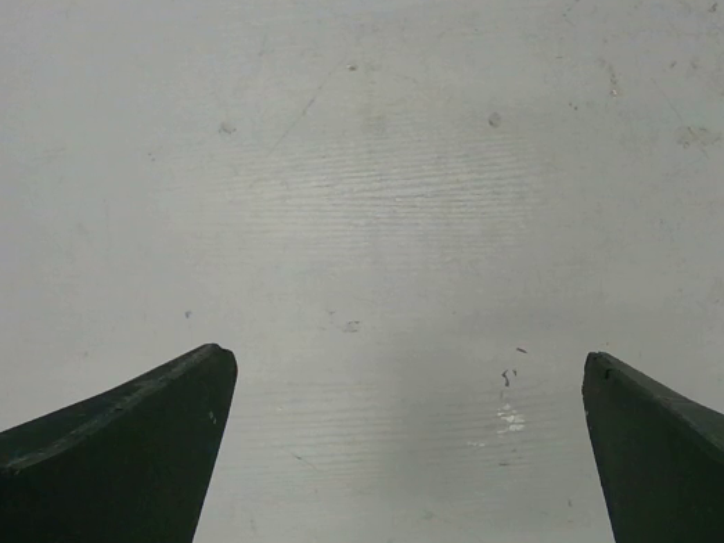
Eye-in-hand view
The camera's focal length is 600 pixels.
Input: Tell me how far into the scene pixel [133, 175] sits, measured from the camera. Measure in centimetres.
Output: 32.8 cm
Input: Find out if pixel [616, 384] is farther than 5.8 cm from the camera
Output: yep
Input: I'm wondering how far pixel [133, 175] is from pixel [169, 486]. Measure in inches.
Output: 9.6 in
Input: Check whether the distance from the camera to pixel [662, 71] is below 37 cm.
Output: yep
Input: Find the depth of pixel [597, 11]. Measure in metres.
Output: 0.292 m
